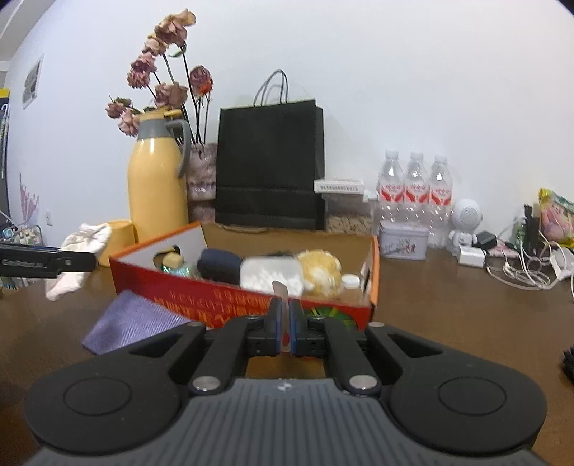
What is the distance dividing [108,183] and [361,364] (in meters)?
1.162

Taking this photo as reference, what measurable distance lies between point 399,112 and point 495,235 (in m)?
0.395

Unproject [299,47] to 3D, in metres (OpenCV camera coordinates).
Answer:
(0.037, -0.521, 0.589)

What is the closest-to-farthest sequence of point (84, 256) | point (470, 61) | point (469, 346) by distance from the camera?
1. point (84, 256)
2. point (469, 346)
3. point (470, 61)

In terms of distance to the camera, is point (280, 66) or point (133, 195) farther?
point (280, 66)

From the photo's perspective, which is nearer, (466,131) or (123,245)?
(123,245)

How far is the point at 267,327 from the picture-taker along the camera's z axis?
0.093 metres

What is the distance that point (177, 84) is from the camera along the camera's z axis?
0.512 m

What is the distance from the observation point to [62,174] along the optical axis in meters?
1.019

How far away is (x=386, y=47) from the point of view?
20.64 inches

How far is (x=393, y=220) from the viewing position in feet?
1.942

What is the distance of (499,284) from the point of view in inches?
14.73

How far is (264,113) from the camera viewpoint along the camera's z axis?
22.40 inches

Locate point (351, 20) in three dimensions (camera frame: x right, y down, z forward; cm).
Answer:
(17.6, -58.9, 52.5)

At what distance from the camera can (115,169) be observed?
2.886ft

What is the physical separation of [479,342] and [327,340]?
0.282 metres

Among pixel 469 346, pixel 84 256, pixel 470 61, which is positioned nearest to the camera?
pixel 84 256

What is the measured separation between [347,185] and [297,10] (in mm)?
557

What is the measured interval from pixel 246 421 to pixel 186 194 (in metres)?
0.607

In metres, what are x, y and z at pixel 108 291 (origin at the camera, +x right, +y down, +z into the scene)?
(-0.289, 0.085, 0.360)

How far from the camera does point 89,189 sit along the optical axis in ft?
3.153

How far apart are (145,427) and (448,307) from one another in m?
0.392

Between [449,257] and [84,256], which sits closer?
[84,256]
